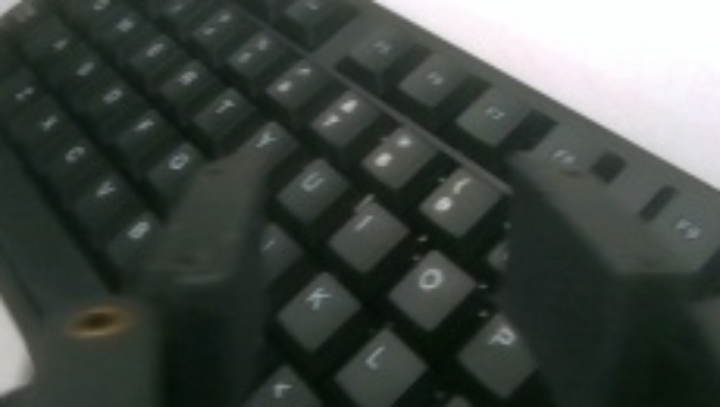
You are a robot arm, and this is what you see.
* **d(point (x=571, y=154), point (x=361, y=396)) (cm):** 7
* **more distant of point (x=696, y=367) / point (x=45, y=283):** point (x=45, y=283)
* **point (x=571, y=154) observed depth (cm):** 15
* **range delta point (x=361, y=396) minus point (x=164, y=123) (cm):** -5
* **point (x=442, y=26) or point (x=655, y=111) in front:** point (x=655, y=111)
